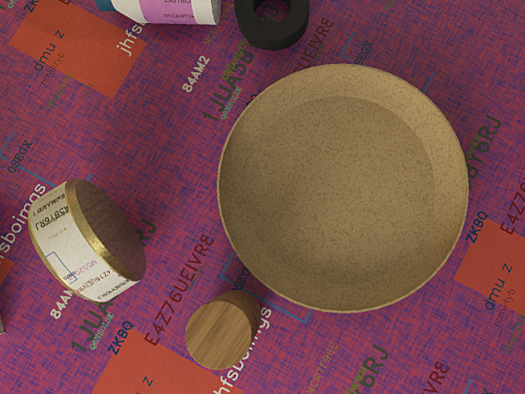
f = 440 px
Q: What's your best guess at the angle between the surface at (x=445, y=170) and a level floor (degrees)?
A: 33°
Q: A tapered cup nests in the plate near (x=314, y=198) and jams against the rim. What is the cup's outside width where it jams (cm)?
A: 19 cm
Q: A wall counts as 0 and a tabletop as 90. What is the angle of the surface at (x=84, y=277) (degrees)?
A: 49°
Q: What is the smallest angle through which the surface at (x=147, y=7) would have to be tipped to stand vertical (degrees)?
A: 30°
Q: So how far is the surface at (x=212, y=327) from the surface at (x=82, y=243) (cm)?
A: 9 cm
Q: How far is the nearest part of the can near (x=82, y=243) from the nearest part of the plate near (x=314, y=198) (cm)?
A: 6 cm
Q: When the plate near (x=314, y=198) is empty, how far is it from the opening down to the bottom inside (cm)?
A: 2 cm
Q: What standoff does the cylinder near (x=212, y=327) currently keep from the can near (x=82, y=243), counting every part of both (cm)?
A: 5 cm
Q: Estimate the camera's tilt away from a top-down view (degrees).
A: 8°
